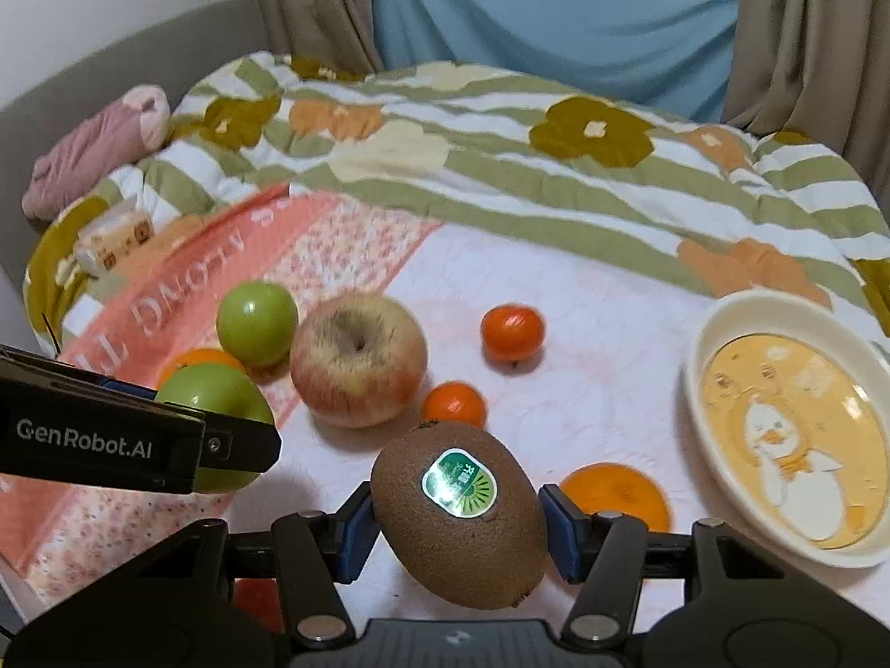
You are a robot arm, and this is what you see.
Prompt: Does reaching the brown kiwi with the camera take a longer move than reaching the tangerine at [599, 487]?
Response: no

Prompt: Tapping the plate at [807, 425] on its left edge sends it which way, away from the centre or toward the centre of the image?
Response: away from the centre

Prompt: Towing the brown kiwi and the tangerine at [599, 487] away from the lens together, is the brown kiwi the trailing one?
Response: yes

